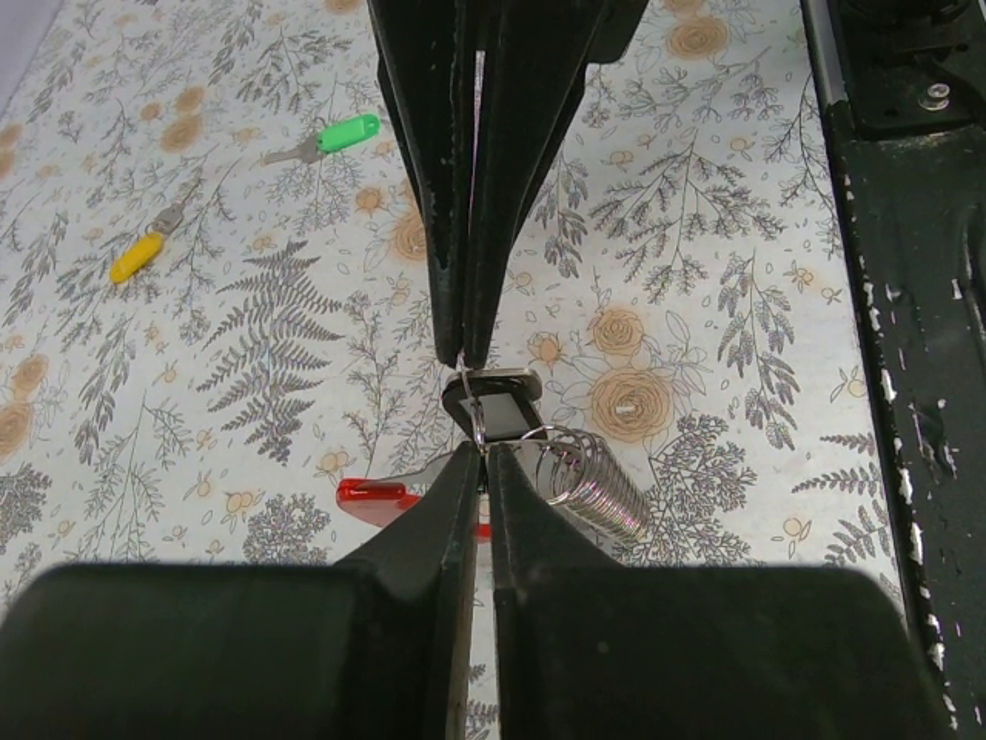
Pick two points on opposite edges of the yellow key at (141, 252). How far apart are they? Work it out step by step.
Actual size ≈ 4.9 cm
Edges: (111, 279), (162, 234)
Size in the image = √((162 - 111)² + (279 - 234)²) = 68 px
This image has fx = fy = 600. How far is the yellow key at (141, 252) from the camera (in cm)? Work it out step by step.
Depth = focal length · actual size / size in the image = 600 · 4.9 / 68 = 43.2 cm
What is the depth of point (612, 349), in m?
0.312
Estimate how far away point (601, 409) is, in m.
0.300
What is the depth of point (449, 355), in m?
0.131
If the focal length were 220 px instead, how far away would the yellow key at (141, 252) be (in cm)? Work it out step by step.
Depth = focal length · actual size / size in the image = 220 · 4.9 / 68 = 15.9 cm
